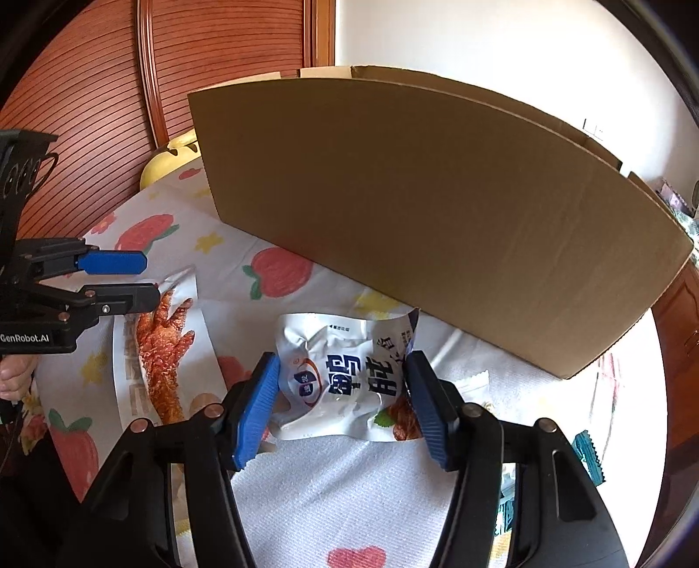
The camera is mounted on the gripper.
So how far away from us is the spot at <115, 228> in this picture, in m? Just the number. 0.208
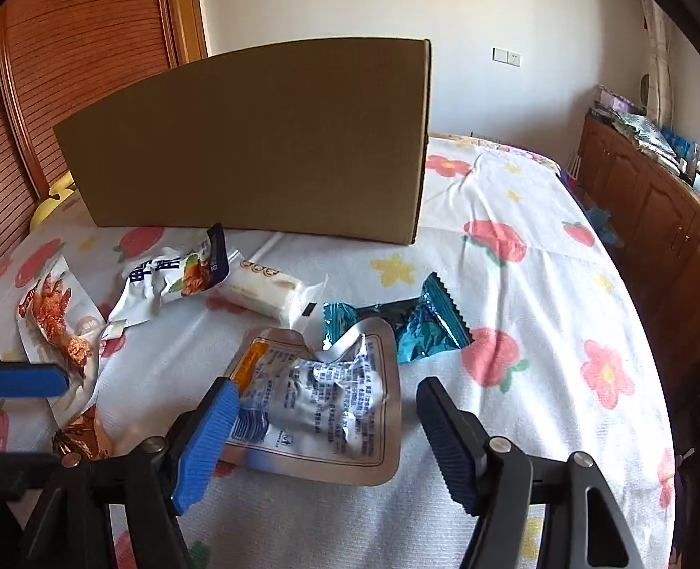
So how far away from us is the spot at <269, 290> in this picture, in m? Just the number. 0.138
